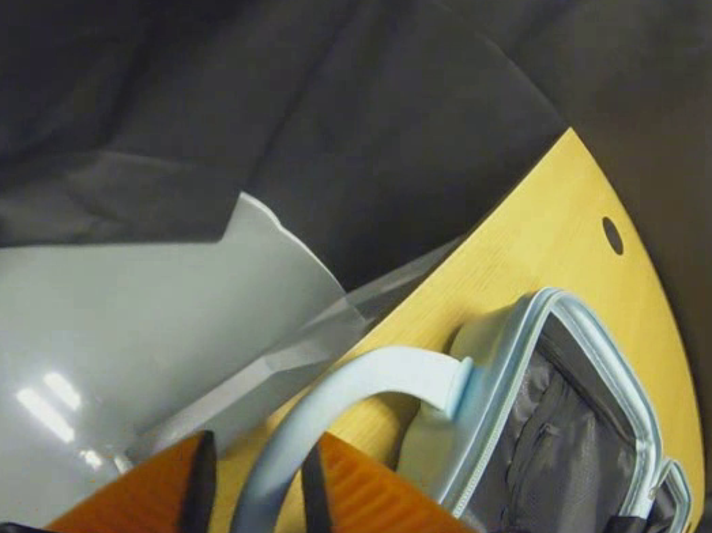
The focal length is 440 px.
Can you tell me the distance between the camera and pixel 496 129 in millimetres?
651

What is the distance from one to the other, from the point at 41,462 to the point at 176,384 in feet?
1.14

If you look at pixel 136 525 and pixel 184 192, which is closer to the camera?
pixel 136 525

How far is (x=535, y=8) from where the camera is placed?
1.560 feet

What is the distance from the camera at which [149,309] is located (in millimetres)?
849

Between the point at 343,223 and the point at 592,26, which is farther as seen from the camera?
the point at 343,223

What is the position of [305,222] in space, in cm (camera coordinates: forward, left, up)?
(101.6, 11.7, 11.8)

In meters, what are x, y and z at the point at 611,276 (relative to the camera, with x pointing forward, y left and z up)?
(0.448, -0.303, -0.014)

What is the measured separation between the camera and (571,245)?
397mm

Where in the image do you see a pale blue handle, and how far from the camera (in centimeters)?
(249, 526), 10.7 centimeters

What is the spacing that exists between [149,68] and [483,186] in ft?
1.90

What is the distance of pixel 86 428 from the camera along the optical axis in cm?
67.7

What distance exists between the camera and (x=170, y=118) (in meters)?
0.61

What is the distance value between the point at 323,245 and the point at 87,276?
21.83 inches

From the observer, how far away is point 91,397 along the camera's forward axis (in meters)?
0.71

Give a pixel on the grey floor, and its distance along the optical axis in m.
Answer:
[51,377], 0.677 m

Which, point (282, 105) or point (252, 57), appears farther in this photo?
point (282, 105)

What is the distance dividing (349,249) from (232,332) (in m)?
0.35

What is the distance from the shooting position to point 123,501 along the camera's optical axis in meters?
0.08
